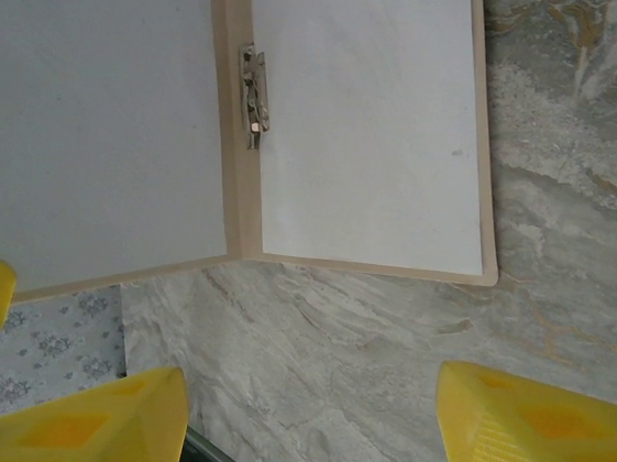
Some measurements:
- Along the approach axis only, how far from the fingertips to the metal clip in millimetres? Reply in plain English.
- About 344 millimeters, forward only.
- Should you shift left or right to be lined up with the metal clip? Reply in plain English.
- Left, judging by the image.
